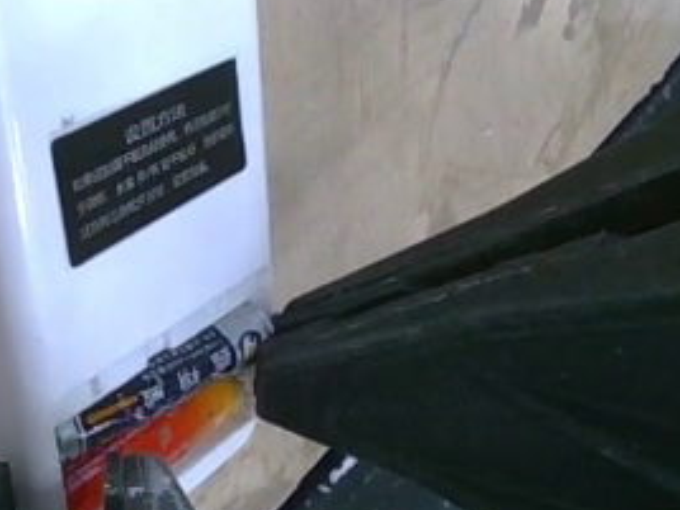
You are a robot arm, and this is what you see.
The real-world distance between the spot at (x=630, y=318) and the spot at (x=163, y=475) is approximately 5.7 centimetres.
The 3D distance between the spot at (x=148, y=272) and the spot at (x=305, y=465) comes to 9.0 centimetres.
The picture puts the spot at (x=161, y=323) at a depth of 15.1 centimetres.
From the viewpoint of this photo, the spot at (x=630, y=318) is 13.3 centimetres away.
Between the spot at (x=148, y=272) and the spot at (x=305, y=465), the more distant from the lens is the spot at (x=305, y=465).
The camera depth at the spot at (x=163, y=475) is 13.0 centimetres.
